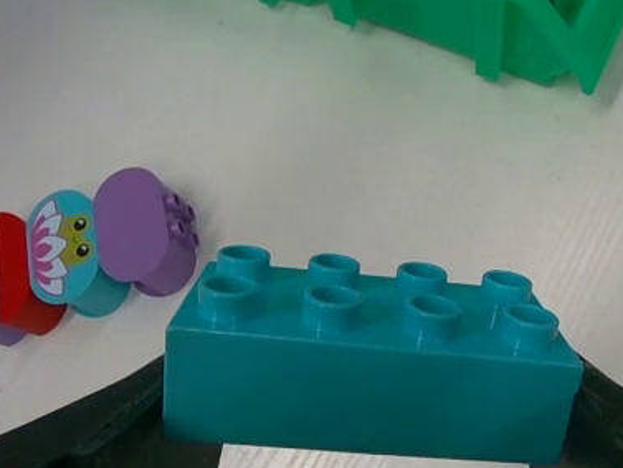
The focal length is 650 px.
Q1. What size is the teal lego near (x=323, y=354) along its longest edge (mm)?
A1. about 62 mm

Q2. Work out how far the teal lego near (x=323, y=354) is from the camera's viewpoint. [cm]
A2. about 9.6 cm

